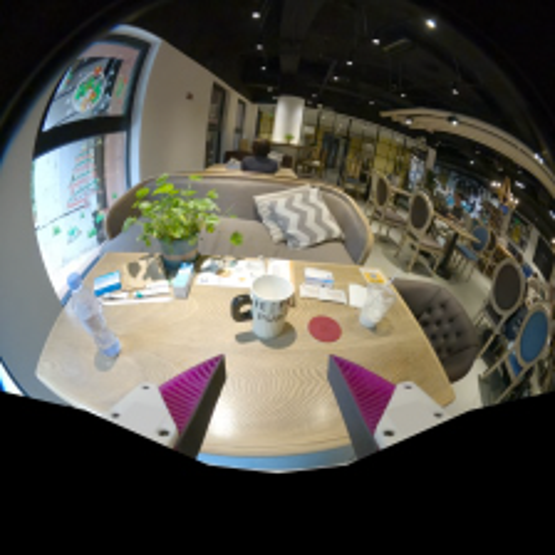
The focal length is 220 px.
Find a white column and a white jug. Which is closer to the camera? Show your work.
White column: pixel (288, 117), depth ≈ 409.6 cm
White jug: pixel (268, 305), depth ≈ 42.9 cm
Depths: 42.9 < 409.6
Closer: white jug
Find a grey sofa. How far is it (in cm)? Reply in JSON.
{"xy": [236, 219], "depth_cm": 159.8}
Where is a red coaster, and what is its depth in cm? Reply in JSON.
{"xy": [325, 328], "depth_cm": 54.8}
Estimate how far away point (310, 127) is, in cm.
490.7
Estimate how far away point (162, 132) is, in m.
1.603
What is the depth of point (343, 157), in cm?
533.0
